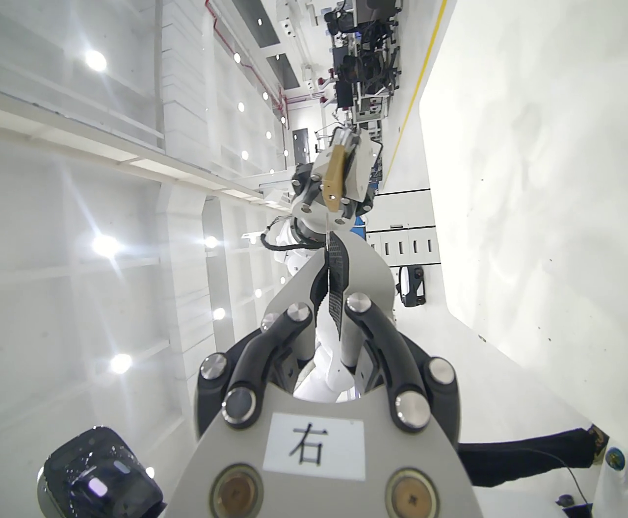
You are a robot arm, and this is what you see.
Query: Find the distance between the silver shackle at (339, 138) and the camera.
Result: approximately 0.25 m
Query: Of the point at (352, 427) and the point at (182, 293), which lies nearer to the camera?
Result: the point at (352, 427)
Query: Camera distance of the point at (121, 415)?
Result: approximately 3.08 m
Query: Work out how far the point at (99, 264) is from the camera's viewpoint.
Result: approximately 2.98 m
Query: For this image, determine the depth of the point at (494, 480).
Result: approximately 0.82 m
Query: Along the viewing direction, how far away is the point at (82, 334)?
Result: approximately 2.70 m
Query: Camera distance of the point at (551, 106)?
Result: approximately 0.23 m
